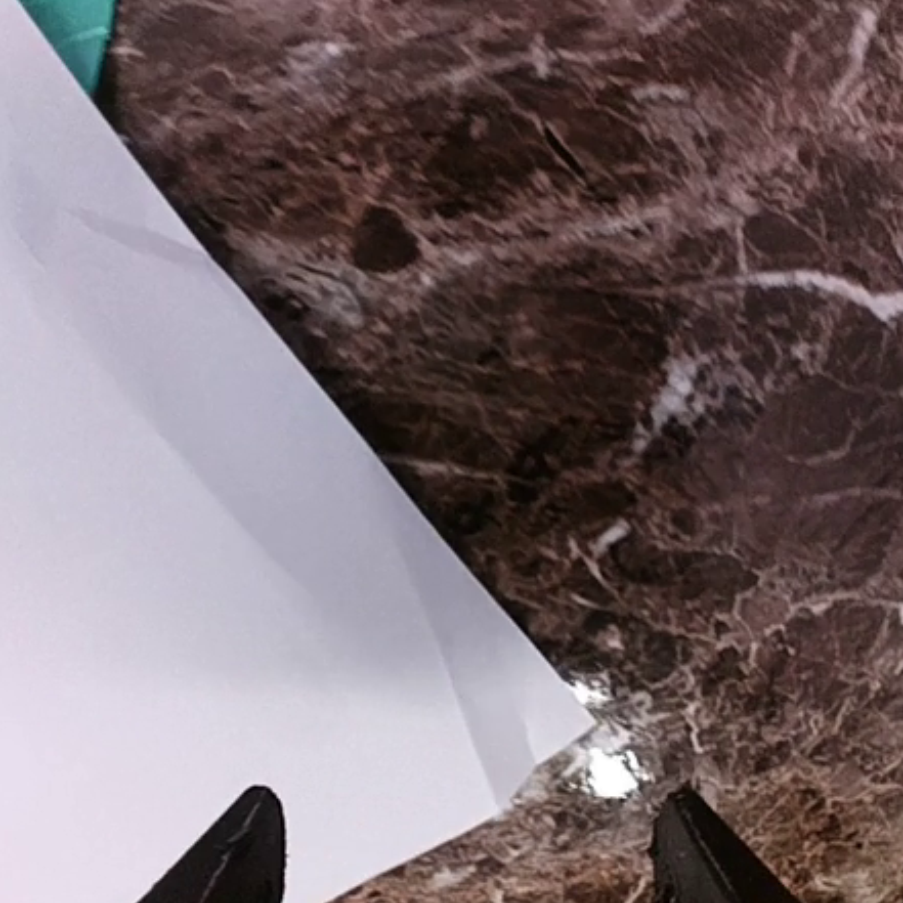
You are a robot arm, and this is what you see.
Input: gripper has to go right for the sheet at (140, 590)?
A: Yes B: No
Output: B
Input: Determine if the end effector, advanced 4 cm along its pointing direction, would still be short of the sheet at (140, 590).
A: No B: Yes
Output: B
